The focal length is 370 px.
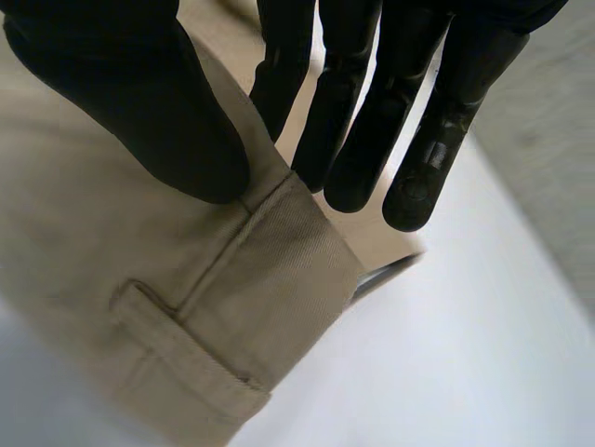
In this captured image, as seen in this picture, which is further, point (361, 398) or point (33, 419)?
point (361, 398)

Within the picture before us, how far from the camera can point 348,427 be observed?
0.354 meters

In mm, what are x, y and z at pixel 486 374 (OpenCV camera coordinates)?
(241, 193, 455)

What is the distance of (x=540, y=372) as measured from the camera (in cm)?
49.7

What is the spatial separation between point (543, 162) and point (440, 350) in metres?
0.375

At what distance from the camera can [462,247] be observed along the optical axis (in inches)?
20.82

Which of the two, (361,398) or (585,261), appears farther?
(585,261)

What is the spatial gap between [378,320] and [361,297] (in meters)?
0.034

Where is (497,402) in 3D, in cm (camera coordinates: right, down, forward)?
(25.0, 22.4, 44.5)

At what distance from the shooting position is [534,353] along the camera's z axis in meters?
0.507

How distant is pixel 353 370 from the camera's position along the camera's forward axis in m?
0.379

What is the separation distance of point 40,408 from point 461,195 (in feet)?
1.879

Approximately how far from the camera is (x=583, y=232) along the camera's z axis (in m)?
0.577

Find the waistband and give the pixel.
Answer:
(280, 280)

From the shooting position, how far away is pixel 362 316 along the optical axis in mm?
408

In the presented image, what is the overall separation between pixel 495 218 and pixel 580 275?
166 millimetres

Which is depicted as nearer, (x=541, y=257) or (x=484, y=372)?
(x=484, y=372)

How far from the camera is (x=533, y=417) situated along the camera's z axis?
461mm
